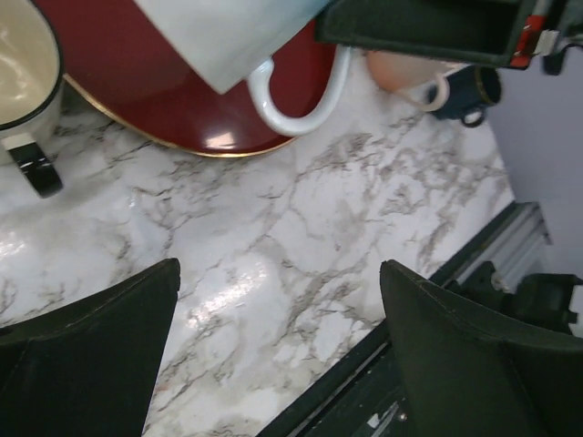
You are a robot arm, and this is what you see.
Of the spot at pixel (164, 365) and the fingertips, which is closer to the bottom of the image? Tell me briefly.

The spot at pixel (164, 365) is closer to the bottom edge than the fingertips.

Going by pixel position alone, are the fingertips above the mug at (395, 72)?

No.

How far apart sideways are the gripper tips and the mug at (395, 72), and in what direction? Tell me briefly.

Looks like 131mm to the right.

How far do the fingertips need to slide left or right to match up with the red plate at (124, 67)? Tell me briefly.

For the red plate at (124, 67): 132mm to the left.

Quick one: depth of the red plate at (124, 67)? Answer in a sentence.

It's about 289mm away.

